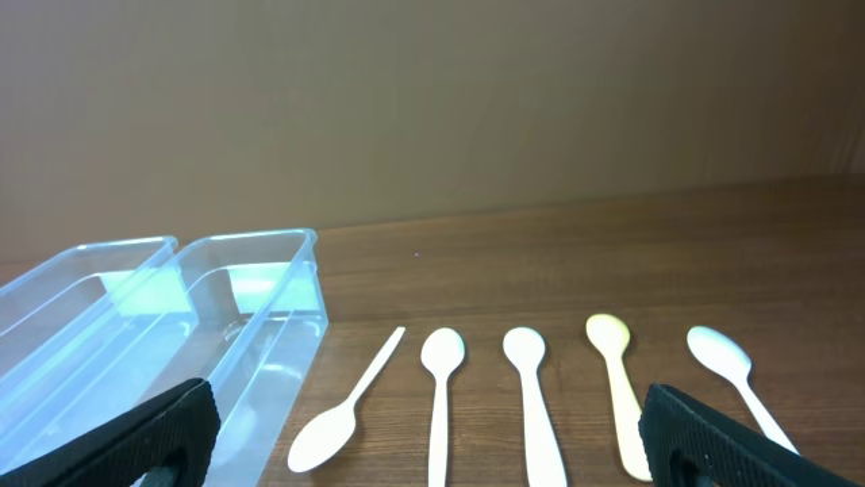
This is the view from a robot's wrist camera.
Q: Of the right or left border of the picture, which does the container seen at [220, 319] sit away from?
A: right
Q: Pulling the yellowish spoon seen at [608, 332] toward the side edge of the photo it's closest to: left or right?
A: right
